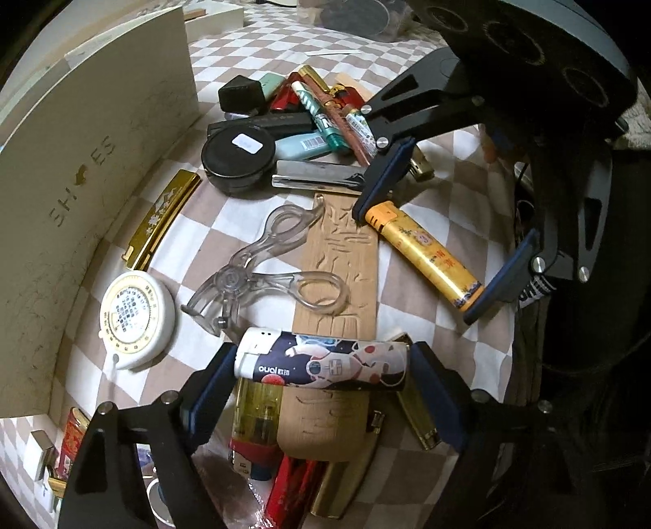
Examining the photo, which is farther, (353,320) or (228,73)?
(228,73)

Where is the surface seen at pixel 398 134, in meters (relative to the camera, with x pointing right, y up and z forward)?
(0.048, 0.091, 0.133)

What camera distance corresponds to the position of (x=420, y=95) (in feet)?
0.391

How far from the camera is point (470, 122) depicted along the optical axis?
0.109 metres

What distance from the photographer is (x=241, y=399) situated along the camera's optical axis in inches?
4.69

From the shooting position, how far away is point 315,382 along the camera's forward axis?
0.339 ft

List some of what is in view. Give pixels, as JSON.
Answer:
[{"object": "tape measure", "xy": [136, 322]}]

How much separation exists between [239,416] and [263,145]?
18.7 centimetres

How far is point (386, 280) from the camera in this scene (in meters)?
0.170

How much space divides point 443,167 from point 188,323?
26.7 centimetres

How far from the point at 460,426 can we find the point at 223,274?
151 mm

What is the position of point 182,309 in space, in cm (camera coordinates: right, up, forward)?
(-9.4, -2.1, 14.8)

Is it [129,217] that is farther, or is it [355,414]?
[129,217]

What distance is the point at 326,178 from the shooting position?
0.171 metres

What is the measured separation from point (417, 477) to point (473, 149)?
340 millimetres

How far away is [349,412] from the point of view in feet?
0.378

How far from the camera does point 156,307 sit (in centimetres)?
13.5
